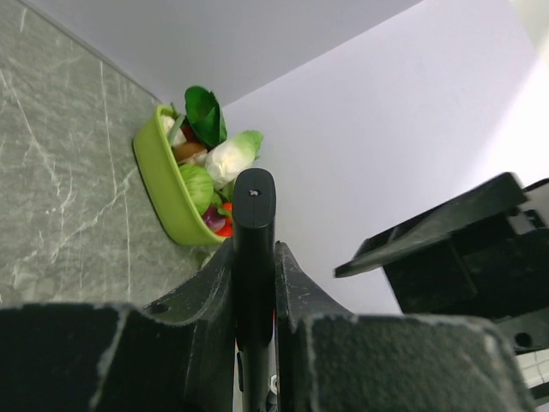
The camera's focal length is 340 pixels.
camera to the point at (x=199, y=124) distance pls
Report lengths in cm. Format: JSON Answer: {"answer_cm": 65.8}
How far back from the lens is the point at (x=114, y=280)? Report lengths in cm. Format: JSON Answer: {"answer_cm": 42.2}
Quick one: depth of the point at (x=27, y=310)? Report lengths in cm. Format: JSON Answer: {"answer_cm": 3.4}
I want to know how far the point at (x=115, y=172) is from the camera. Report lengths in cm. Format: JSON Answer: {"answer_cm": 52.4}
